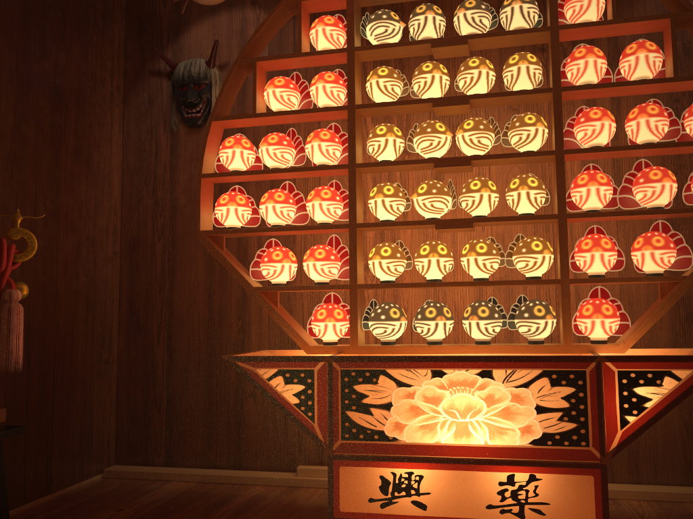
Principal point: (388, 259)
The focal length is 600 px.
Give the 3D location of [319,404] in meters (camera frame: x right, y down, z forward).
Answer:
(-0.23, 0.49, 2.00)

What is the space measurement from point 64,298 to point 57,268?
137mm

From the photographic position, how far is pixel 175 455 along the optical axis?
9.50 feet

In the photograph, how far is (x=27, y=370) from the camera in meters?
2.44

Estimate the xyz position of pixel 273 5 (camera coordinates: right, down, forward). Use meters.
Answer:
(-0.57, -1.27, 2.99)

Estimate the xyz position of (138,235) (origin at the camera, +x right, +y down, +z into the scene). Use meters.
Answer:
(-1.27, -0.12, 3.03)

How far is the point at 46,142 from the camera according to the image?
258 cm

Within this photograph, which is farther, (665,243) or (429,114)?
(429,114)

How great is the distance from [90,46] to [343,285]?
1841 millimetres

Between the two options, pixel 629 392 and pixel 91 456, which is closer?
pixel 629 392

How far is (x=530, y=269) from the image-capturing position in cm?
203

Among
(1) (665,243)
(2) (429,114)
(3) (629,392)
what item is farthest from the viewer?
(2) (429,114)

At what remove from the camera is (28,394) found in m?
2.44

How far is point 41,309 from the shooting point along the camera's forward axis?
2.52 meters

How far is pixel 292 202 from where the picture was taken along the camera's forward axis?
2254mm

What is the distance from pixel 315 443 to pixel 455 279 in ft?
3.28

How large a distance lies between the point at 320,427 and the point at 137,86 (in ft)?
6.99

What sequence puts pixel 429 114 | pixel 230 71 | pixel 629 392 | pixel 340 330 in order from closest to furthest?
pixel 629 392 → pixel 340 330 → pixel 230 71 → pixel 429 114

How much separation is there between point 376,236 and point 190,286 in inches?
38.1

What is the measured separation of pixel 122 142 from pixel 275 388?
70.3 inches

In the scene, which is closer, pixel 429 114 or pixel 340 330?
pixel 340 330

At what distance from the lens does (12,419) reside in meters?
2.36

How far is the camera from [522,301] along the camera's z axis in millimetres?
2130
